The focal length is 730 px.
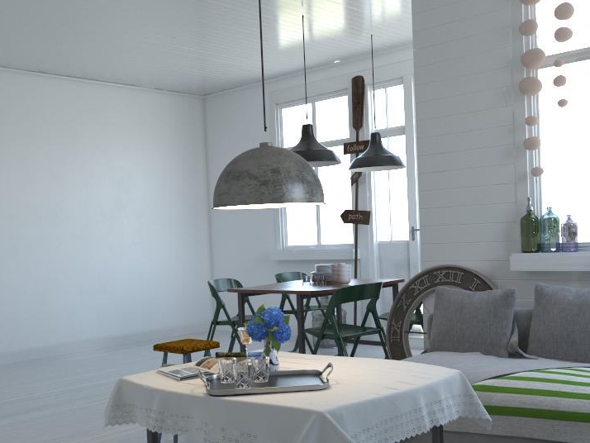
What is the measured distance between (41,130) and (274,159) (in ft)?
21.7

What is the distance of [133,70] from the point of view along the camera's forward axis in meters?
9.60

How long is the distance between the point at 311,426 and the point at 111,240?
25.1 ft

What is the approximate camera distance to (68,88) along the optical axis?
9715 mm

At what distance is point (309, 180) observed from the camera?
3.66 m

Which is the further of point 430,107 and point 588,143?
point 430,107

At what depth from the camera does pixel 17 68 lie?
911 cm

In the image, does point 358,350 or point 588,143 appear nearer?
point 588,143

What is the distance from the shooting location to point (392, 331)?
630 centimetres

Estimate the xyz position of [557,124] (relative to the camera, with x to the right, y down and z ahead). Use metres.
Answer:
(1.94, -0.71, 5.58)

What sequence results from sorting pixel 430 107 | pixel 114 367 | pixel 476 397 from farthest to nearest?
pixel 114 367 > pixel 430 107 > pixel 476 397

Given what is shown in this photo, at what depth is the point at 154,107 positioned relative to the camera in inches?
425

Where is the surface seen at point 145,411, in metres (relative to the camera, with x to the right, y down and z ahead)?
(-0.75, 0.95, 3.60)

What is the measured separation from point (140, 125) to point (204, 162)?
51.7 inches

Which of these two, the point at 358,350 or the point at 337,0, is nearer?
the point at 337,0

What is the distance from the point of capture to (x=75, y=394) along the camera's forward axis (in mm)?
6832

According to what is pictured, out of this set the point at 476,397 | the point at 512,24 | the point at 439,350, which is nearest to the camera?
the point at 476,397

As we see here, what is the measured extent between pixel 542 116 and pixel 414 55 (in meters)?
1.23

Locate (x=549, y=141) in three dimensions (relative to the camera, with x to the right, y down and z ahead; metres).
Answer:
(1.90, -0.59, 5.62)

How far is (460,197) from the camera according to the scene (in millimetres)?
6027

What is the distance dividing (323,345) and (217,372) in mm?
5426

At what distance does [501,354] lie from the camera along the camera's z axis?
5.07 metres

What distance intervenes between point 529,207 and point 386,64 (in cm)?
423
